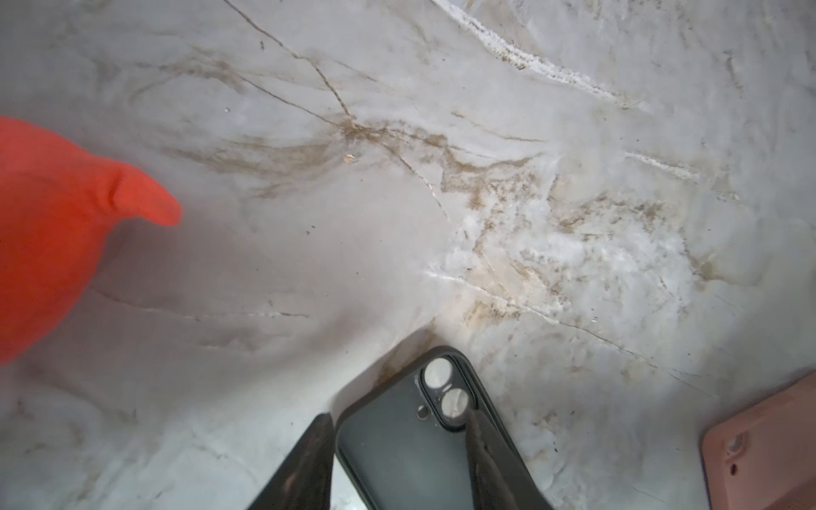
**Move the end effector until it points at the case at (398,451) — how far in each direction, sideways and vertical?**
Needs 0.001 m to the left and 0.053 m down to point at the case at (398,451).

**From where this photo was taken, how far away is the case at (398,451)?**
It's 0.144 m away.

